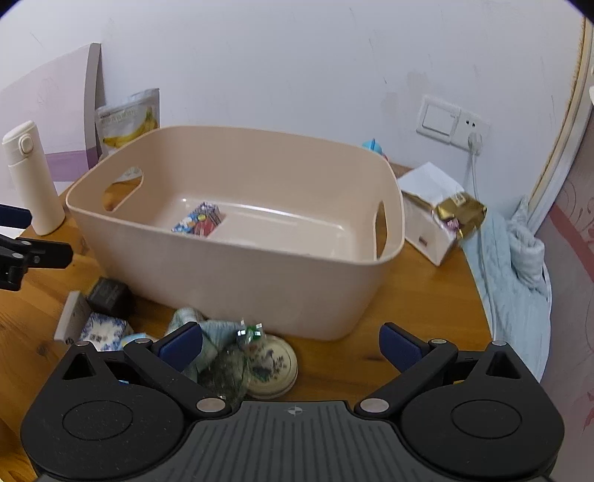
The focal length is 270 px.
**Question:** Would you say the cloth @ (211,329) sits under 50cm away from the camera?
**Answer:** Yes

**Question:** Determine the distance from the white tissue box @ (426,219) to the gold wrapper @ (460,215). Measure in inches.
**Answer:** 2.1in

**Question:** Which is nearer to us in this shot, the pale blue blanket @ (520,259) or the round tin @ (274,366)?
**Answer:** The round tin

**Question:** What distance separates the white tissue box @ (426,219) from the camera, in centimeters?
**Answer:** 33.3cm

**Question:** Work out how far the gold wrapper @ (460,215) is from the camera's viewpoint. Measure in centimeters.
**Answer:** 32.3cm

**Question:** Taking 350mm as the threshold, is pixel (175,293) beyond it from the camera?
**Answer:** No

